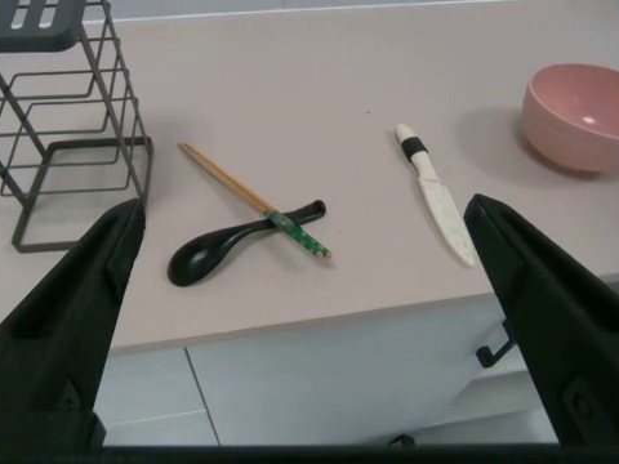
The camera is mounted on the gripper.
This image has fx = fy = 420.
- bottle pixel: bottle not found
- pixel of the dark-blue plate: dark-blue plate not found
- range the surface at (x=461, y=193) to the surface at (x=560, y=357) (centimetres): 39.4
